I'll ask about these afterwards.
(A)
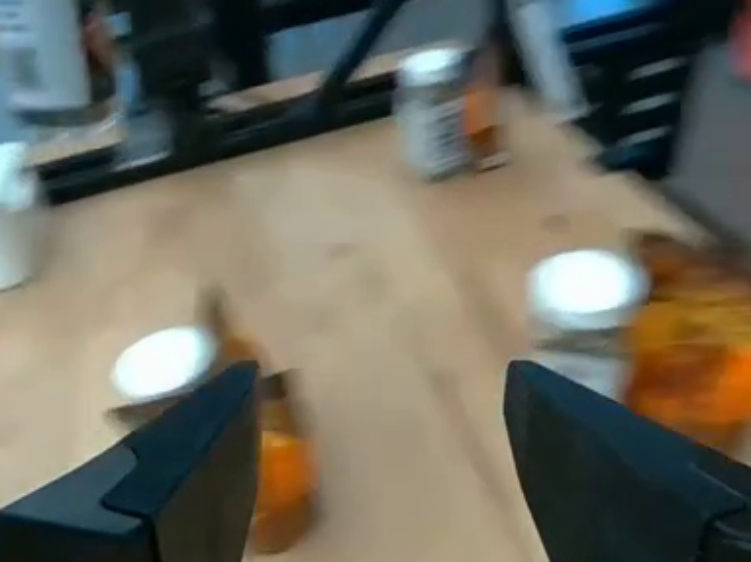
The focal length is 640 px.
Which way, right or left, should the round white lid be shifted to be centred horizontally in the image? left
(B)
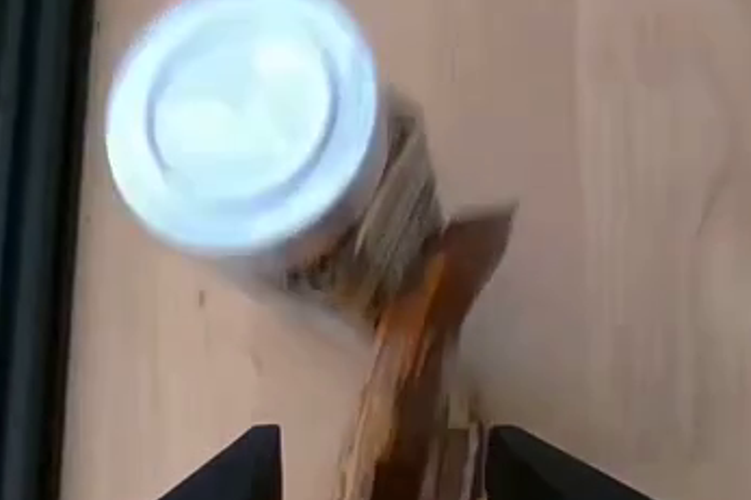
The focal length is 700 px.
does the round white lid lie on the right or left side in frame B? left
